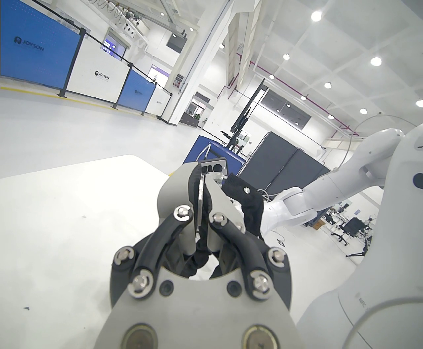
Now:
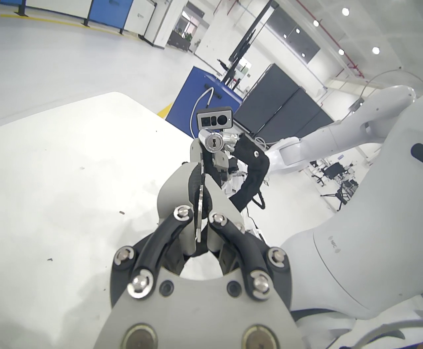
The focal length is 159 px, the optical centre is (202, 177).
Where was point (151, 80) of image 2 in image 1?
[164, 148]
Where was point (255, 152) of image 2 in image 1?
[246, 188]
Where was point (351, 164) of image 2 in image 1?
[370, 219]
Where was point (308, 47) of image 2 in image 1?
[300, 117]
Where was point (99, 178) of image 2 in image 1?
[99, 227]
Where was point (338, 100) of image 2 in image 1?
[339, 157]
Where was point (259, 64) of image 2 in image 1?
[258, 133]
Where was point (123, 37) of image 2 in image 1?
[144, 117]
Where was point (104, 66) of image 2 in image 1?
[125, 138]
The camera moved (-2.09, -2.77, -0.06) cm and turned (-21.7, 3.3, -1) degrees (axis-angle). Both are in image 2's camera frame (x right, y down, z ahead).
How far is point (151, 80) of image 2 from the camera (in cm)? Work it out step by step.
Same point in image 1: (164, 148)
Lens distortion: small
Corrected for the turn = (164, 148) rotated by (21.7, -3.3, 1) degrees = (148, 75)
Disparity in y = 75 - 80 = -5 px, too small to triangulate
Estimated depth ≈ 291.2 cm
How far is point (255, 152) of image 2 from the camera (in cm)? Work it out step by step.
Same point in image 1: (246, 188)
Lens distortion: small
Corrected for the turn = (246, 188) rotated by (21.7, -3.3, 1) degrees = (238, 127)
Disparity in y = 127 - 152 = -25 px
Pixels from centre = 127 - 177 = -50 px
Depth = (focal length * move down - pixels from centre * move ahead) / disparity = (159 * (-2.77) - (-50) * (-0.06)) / (-25) = (-440.43 - 3) / (-25) = -443.43 / (-25) = 17.7 cm
